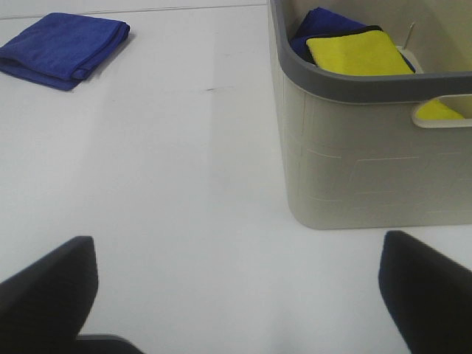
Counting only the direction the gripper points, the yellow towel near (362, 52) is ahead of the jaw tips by 378 mm.
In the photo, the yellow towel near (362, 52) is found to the right of the gripper.
